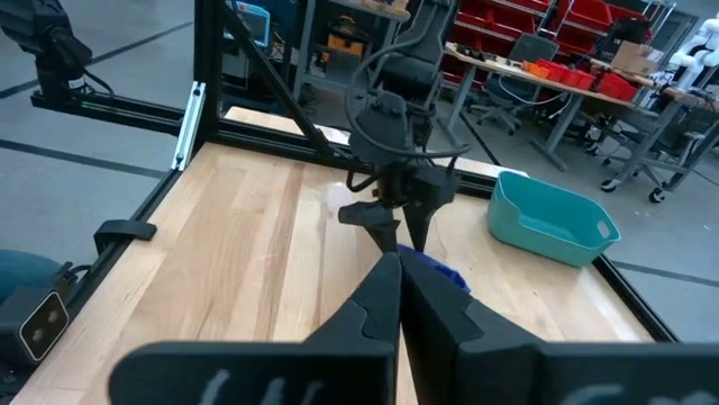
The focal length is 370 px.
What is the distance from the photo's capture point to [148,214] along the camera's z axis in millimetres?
464

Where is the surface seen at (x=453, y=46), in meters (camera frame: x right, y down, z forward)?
(0.809, -1.370, 3.174)

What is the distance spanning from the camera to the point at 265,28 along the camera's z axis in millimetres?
2295

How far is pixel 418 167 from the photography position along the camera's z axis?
0.43 metres

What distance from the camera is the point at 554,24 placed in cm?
413.5

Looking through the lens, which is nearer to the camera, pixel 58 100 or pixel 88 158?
pixel 58 100

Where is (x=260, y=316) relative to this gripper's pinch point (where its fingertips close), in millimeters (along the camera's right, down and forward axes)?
(-117, 101, 274)

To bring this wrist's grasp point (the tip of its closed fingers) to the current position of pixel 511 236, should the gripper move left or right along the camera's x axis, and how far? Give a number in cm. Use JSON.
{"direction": "right", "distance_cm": 24.3}

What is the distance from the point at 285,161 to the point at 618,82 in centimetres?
359.2

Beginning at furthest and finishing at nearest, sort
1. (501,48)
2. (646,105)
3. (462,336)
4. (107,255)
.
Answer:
(501,48) > (646,105) > (107,255) > (462,336)

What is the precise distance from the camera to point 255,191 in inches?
22.13

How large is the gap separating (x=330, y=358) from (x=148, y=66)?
11.698 ft

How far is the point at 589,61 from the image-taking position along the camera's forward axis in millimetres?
3399

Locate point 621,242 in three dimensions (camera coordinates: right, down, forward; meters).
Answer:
(1.862, 0.280, 2.572)

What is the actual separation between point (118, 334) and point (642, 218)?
370.9cm

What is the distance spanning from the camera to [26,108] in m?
2.04

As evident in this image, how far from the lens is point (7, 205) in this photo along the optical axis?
4.734 ft

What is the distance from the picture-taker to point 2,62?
95.64 inches

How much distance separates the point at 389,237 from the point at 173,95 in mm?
2726

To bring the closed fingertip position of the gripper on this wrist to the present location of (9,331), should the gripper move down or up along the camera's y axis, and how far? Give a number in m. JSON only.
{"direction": "down", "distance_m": 0.074}

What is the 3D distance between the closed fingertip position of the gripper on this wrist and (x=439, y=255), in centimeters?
45.8

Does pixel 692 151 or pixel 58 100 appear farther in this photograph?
pixel 692 151

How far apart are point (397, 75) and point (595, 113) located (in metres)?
4.17

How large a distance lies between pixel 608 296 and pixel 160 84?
3042mm

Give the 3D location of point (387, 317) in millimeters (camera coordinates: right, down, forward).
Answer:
(5, 21, 66)

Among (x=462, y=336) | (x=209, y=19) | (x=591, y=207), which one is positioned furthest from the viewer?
(x=591, y=207)
